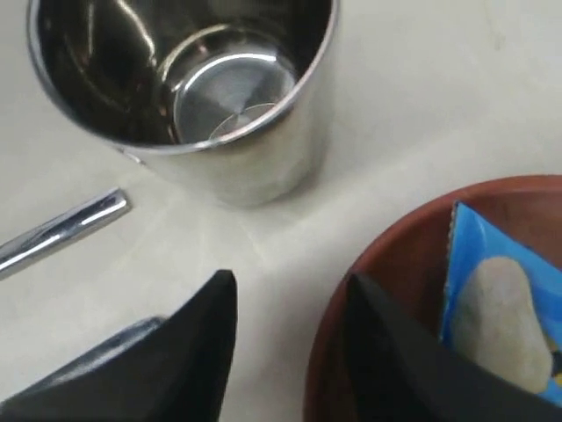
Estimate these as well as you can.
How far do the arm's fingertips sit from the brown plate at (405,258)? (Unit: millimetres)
Looks like 45 mm.

